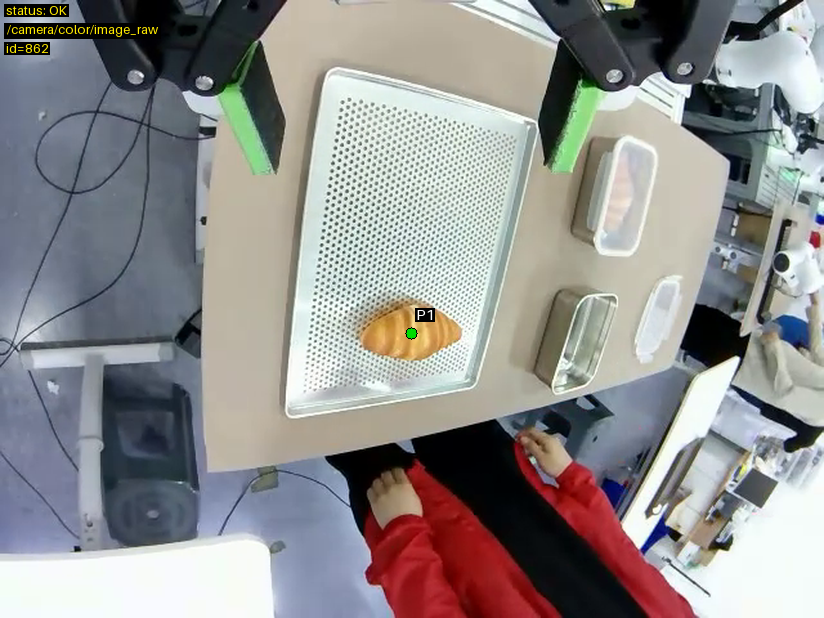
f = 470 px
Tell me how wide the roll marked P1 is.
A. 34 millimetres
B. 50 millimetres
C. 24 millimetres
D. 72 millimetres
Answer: D. 72 millimetres
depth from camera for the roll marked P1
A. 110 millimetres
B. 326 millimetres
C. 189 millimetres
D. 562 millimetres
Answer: D. 562 millimetres
